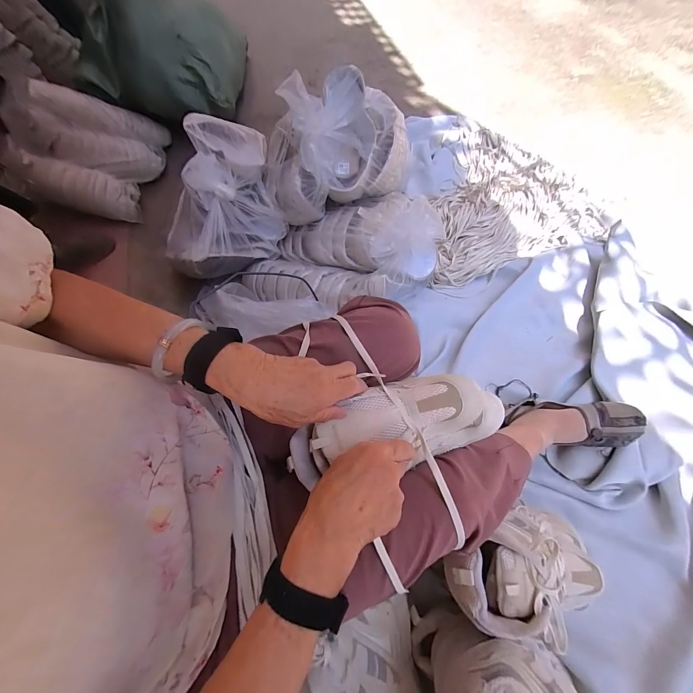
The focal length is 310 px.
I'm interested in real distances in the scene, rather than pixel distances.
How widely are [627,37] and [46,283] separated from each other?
2.133 metres

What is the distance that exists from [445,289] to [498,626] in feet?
2.347

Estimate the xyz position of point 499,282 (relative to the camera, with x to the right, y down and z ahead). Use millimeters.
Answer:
(419, -175, 850)

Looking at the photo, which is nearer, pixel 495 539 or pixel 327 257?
pixel 495 539

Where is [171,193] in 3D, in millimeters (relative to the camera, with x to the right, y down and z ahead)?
(-670, -589, 1196)

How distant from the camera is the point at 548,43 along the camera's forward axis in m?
1.276

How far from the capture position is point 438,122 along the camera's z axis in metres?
1.150

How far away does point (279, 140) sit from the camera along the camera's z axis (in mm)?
743

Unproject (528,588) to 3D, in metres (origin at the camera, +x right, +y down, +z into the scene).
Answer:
(0.227, 0.303, 0.389)

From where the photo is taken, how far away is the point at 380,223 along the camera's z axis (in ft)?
2.352

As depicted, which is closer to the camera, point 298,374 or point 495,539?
point 298,374

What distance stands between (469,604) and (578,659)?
34.8 cm

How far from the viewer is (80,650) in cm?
18.4

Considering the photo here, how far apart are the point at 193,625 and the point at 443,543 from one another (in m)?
0.257

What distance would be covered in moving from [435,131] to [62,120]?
4.266 feet

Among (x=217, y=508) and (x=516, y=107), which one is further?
(x=516, y=107)

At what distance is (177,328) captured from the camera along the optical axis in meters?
0.287

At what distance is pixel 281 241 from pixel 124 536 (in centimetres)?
73.1

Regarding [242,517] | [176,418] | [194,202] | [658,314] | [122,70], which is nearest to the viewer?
[176,418]

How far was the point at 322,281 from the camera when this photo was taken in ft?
2.459

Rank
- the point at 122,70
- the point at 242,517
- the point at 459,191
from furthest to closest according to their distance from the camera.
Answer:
the point at 122,70, the point at 459,191, the point at 242,517

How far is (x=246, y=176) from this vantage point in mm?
726

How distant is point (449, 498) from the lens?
1.098ft
